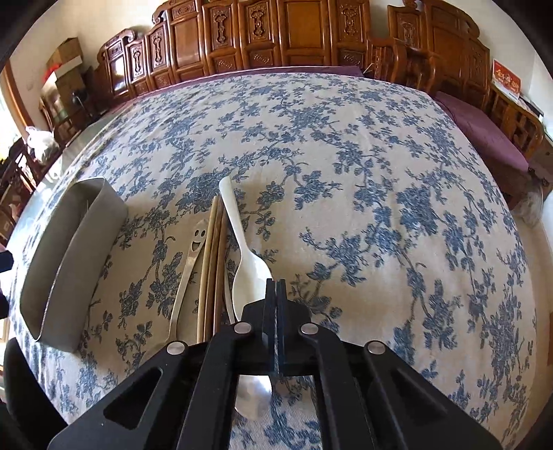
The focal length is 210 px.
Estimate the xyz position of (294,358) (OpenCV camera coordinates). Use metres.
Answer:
(0.007, 0.045, 0.068)

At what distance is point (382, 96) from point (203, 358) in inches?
19.79

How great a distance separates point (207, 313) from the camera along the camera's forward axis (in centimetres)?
14.6

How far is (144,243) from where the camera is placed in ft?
0.631

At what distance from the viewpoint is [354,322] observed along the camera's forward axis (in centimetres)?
13.5

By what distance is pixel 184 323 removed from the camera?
146mm

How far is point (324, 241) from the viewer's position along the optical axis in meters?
0.173

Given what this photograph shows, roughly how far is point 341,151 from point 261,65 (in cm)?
108.0

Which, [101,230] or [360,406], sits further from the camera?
[101,230]

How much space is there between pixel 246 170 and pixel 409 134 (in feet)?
0.829

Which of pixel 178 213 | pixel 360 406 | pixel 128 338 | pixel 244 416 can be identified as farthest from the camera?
pixel 178 213

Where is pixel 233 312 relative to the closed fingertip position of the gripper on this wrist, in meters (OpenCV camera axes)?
(-0.032, 0.022, 0.019)

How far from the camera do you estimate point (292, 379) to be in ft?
0.386

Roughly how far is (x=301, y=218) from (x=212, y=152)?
16.3cm

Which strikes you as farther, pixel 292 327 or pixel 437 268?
pixel 437 268

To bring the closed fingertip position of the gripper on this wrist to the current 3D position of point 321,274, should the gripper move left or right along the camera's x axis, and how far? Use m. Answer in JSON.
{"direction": "right", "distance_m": 0.034}

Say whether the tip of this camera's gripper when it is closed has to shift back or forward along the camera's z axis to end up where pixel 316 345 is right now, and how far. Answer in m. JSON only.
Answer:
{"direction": "back", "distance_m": 0.058}

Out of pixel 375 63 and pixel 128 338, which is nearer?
pixel 128 338

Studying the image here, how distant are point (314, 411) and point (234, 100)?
1.574ft

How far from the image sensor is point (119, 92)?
1079 millimetres

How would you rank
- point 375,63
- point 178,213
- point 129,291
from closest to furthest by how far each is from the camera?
point 129,291 → point 178,213 → point 375,63

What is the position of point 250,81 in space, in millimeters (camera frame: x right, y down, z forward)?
(-62, -381, 433)

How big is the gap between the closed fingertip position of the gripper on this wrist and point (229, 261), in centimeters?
5.9

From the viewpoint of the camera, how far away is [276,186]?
0.212 m

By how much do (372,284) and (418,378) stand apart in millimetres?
106

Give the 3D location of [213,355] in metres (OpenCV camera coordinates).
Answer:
(-0.021, 0.042, 0.063)

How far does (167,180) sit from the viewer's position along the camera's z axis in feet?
0.794
